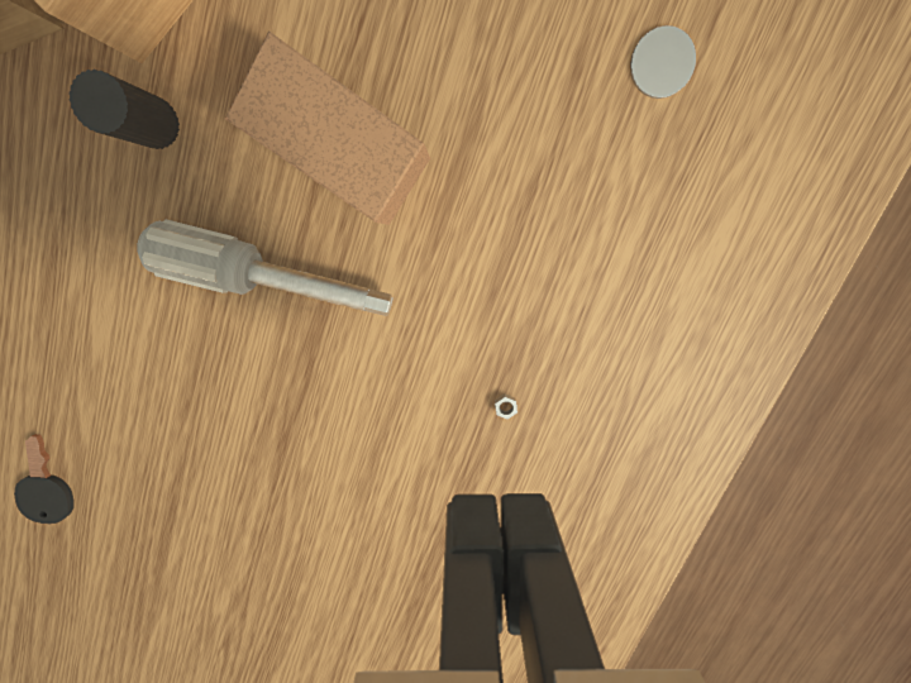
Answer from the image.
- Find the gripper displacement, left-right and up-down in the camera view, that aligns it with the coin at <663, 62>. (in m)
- Right by 0.070 metres, then up by 0.135 metres.
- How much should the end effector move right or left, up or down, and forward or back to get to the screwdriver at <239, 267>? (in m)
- Left by 0.097 metres, then up by 0.057 metres, then forward by 0.083 metres.
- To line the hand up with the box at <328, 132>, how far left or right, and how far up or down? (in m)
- Left by 0.055 metres, then up by 0.104 metres.
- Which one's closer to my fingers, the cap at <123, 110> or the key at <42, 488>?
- The cap.
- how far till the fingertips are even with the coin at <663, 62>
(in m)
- Approximately 0.102 metres.
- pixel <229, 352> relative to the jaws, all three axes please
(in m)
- Left by 0.117 metres, then up by 0.016 metres, then forward by 0.104 metres.
